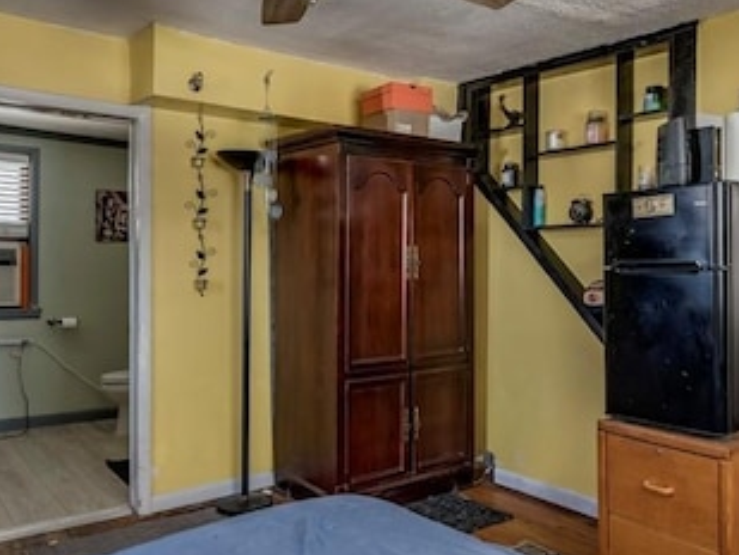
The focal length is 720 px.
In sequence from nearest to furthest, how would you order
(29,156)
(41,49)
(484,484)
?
(41,49) < (484,484) < (29,156)

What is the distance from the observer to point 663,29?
3.25 meters

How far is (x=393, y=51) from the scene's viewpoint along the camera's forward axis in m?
3.83

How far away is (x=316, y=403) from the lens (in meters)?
3.79

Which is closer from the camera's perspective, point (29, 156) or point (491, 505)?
point (491, 505)

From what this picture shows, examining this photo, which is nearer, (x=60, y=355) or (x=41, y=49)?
(x=41, y=49)

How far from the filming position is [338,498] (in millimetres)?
1974

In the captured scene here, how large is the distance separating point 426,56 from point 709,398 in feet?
7.83

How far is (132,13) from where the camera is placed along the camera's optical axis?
335 centimetres

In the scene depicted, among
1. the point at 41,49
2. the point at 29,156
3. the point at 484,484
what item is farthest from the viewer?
the point at 29,156

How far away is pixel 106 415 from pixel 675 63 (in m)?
5.06

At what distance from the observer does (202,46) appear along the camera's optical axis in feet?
12.0

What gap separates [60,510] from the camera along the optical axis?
392 centimetres

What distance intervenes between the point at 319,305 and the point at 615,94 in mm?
1870

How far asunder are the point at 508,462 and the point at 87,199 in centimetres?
393

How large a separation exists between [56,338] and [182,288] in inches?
98.7

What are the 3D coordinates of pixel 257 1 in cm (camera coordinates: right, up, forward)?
(-47, 119, 314)

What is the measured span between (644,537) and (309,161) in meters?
2.42

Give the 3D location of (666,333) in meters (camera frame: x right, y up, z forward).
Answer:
(1.10, -0.21, 2.54)

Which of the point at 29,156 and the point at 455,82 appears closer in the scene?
the point at 455,82

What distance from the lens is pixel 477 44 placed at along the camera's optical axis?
3.63 meters

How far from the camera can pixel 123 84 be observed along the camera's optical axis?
3767mm

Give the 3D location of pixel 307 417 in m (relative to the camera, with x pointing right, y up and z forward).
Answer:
(-0.31, -0.74, 3.87)
